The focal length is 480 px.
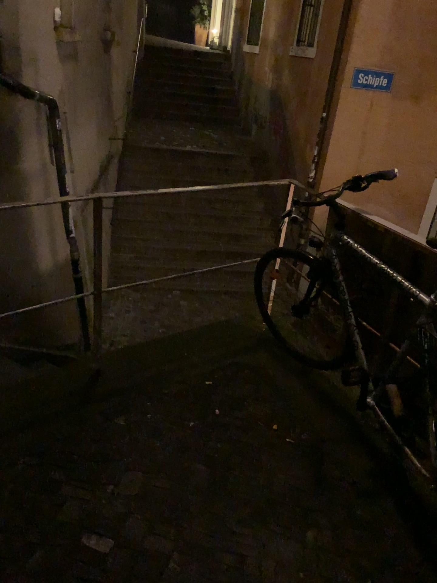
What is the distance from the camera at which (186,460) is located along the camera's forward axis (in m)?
1.93

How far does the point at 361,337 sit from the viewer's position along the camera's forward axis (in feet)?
7.49

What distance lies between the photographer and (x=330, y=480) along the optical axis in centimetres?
191

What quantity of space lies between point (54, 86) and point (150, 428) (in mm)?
3003

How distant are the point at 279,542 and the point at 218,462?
393 millimetres

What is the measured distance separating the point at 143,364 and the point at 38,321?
1990 mm

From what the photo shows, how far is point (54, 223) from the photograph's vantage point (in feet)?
12.9

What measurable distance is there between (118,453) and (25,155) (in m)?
2.33

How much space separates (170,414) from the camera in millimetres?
2170

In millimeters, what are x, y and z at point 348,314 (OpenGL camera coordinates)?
(616, -137, -2279)

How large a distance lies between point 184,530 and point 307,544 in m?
0.42

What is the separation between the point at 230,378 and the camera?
2.47m

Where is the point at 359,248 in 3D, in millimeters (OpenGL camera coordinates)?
(651, 169, -2213)

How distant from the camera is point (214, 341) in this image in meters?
2.76

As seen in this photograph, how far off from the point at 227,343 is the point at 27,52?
2.31 m

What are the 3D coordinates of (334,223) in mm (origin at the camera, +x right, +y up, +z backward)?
(564, 299, -2330)

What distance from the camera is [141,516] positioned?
1673mm

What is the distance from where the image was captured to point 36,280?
3.77 metres
